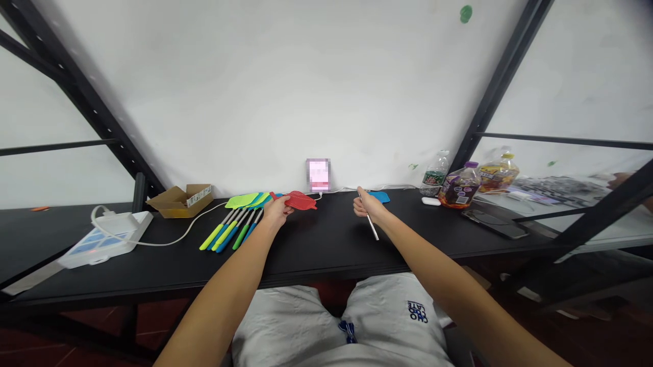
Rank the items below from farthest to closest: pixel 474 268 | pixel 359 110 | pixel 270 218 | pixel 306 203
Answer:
pixel 474 268, pixel 359 110, pixel 306 203, pixel 270 218

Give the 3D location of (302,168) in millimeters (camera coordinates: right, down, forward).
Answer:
(-108, -80, 642)

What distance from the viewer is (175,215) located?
507 millimetres

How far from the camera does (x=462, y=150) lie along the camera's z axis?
2.132 ft

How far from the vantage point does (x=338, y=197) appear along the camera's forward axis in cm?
69.5

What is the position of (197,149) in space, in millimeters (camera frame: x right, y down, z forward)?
(-457, -158, 561)

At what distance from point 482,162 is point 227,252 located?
98.7 cm

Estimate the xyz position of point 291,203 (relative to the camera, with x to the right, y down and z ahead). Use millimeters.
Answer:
(-113, 76, 473)

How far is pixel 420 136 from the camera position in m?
0.621

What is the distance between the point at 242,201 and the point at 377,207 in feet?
1.535

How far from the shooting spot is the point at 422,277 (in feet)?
0.992

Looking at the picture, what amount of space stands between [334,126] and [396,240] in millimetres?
506

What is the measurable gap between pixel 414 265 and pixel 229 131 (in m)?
0.711

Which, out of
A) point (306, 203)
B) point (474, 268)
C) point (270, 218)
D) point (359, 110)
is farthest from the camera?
point (474, 268)

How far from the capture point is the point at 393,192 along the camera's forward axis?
2.442 feet

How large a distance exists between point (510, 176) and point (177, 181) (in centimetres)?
123.5

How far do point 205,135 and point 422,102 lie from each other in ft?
2.440

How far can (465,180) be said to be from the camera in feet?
1.632

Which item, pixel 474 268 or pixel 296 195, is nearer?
pixel 296 195

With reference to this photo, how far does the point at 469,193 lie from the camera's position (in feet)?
1.678

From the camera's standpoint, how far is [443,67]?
1.615 feet

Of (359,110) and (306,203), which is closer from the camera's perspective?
(306,203)
